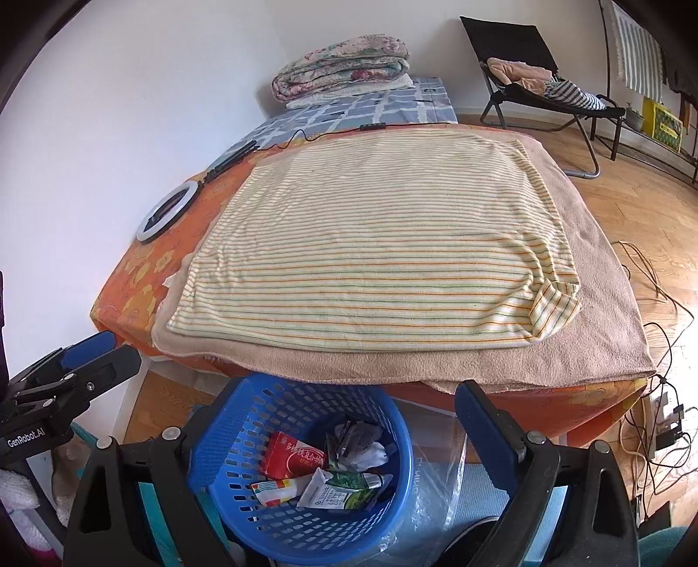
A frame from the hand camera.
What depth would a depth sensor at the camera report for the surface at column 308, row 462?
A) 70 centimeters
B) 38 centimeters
B)

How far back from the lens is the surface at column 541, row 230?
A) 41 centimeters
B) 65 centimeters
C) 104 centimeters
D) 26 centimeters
D)

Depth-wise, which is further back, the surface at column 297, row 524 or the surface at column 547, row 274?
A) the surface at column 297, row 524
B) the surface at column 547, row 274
A)

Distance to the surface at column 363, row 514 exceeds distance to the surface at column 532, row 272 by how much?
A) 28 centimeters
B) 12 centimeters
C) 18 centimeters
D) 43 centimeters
B)

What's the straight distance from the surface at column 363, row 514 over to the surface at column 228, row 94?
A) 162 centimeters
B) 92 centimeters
A)

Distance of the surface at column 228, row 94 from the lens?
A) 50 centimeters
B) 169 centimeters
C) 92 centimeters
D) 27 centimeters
C)

